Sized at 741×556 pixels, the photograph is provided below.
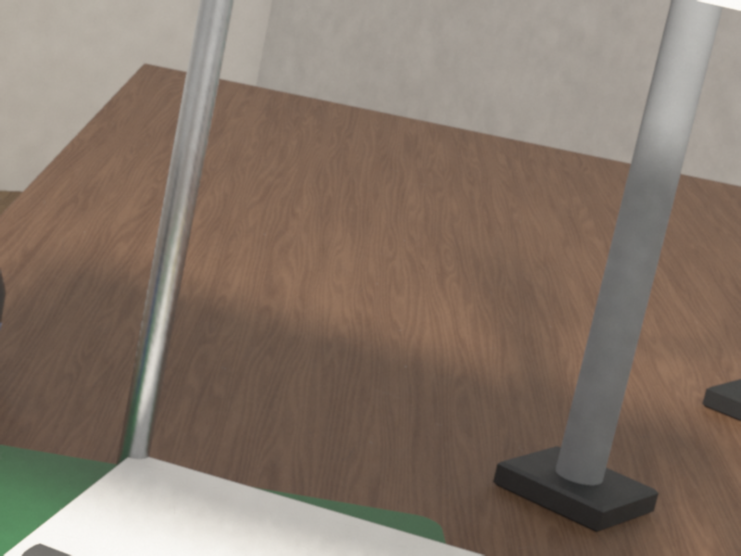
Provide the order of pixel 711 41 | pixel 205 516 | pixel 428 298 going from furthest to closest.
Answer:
pixel 428 298
pixel 711 41
pixel 205 516

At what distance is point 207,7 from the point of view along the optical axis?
87.5 cm

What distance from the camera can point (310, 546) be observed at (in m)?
0.872

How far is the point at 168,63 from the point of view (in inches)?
178.88

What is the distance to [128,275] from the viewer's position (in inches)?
50.22

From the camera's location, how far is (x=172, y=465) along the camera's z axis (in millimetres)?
934

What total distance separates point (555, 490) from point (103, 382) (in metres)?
0.265

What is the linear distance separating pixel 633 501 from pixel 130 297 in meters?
0.390

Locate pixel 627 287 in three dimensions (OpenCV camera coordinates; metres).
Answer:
(0.137, 0.005, 0.983)

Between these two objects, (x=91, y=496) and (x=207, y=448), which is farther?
(x=207, y=448)

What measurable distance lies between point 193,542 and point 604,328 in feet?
0.884

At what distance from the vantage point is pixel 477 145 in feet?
6.764

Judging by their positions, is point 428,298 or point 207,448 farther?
point 428,298

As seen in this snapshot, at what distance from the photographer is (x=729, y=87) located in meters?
3.496

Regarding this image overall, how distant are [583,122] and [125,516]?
119.01 inches

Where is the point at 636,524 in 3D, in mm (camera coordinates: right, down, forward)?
(146, 135, 1011)

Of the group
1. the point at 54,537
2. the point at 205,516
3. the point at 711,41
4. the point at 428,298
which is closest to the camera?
the point at 54,537

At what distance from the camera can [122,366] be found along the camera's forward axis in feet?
3.574

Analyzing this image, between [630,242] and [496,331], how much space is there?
362mm

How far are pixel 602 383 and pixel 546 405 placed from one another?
7.53 inches

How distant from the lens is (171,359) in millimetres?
1121

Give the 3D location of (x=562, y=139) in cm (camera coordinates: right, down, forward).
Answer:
(40.1, -28.9, 384.8)
